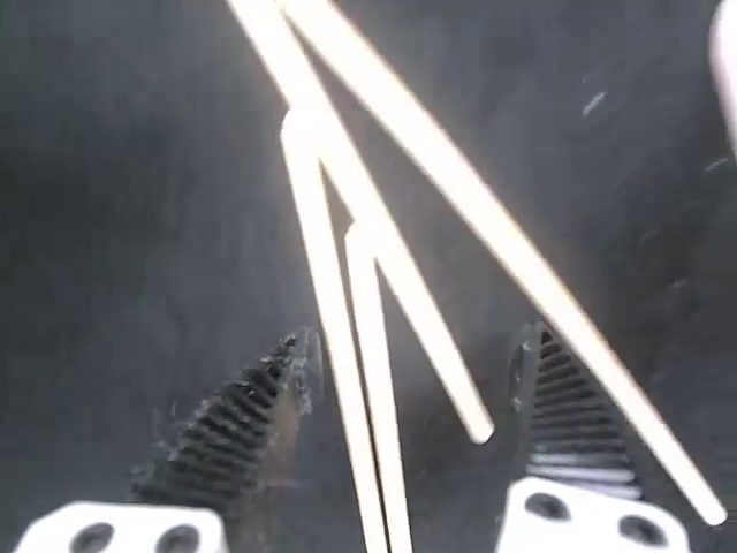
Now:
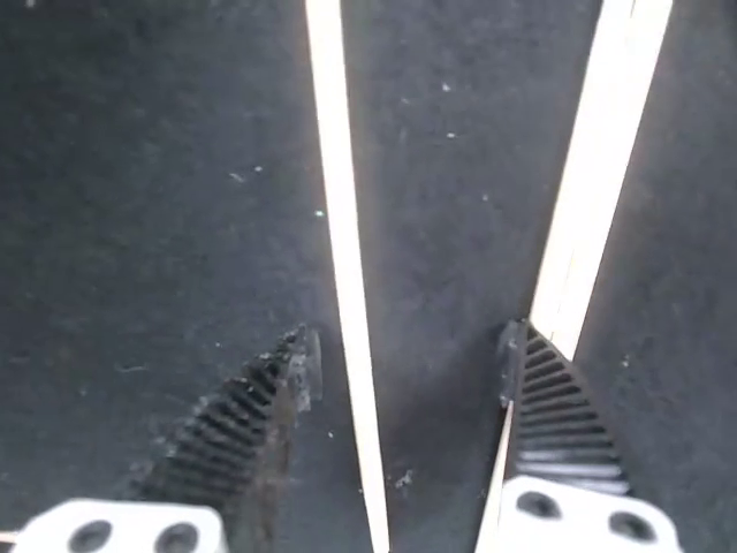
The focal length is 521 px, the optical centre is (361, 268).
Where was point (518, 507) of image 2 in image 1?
on the gripper
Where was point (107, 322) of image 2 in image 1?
hidden
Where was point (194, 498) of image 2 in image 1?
on the gripper
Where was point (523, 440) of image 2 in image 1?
on the gripper
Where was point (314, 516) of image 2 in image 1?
out of view
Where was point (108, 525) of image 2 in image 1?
on the gripper
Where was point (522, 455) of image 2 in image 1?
on the gripper
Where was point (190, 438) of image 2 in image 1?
on the gripper
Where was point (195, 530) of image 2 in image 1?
on the gripper
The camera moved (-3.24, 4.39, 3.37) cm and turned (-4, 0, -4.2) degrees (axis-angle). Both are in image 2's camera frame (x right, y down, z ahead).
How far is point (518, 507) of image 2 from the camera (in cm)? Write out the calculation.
Same point in image 1: it moves with the camera, so can't triangulate
Depth by eye ≈ 7.5 cm
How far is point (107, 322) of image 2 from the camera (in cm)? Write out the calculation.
Same point in image 1: hidden, so can't triangulate
Depth by eye ≈ 12.0 cm
